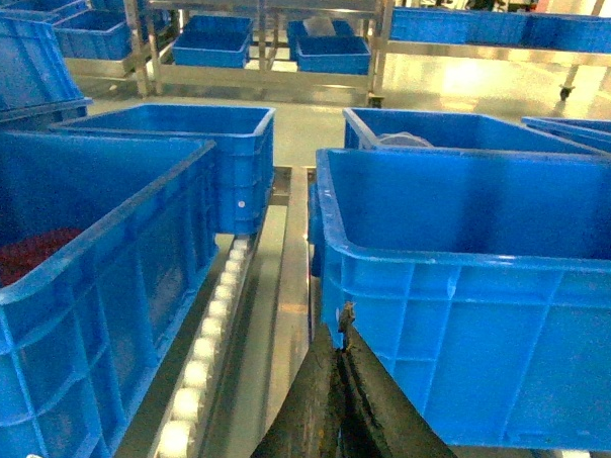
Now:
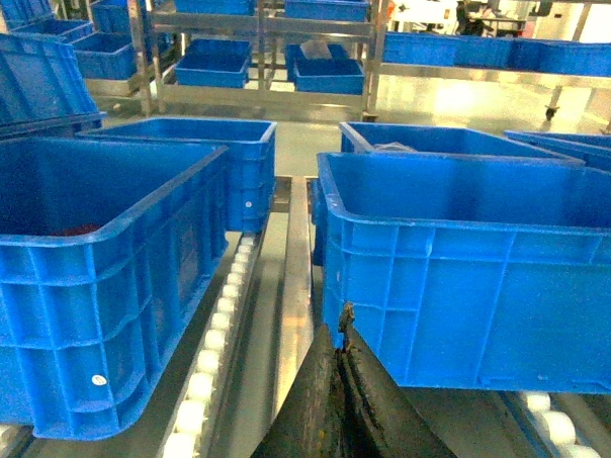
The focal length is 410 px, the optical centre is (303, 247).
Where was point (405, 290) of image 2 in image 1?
[419, 338]
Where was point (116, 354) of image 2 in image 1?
[58, 424]
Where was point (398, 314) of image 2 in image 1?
[410, 365]
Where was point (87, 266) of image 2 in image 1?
[3, 332]
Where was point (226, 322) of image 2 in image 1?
[211, 346]
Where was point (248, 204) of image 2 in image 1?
[241, 204]
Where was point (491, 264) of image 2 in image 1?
[528, 307]
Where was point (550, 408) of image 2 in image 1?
out of view
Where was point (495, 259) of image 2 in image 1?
[534, 302]
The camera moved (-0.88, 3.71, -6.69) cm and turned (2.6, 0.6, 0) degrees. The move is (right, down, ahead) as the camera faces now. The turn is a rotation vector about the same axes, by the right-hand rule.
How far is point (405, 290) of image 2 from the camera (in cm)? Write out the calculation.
Same point in image 1: (419, 338)
Lens distortion: small
Corrected for the turn = (419, 338) rotated by (-2.6, -0.6, 0) degrees = (416, 357)
Shift in y = 357 - 290 = 67 px
Pixels from centre = 357 - 247 = 110 px
Depth = (focal length * move down - pixels from centre * move ahead) / shift = (410 * 3.71 - 110 * (-6.69)) / 67 = (1521.1 - (-735.9)) / 67 = 2257 / 67 = 33.7 cm
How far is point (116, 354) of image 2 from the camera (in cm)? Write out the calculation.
Same point in image 1: (58, 424)
Lens distortion: small
Corrected for the turn = (58, 424) rotated by (-2.6, -0.6, 0) degrees = (47, 448)
Shift in y = 448 - 354 = 94 px
Pixels from centre = 448 - 247 = 201 px
Depth = (focal length * move down - pixels from centre * move ahead) / shift = (410 * 3.71 - 201 * (-6.69)) / 94 = (1521.1 - (-1344.69)) / 94 = 2865.79 / 94 = 30.5 cm
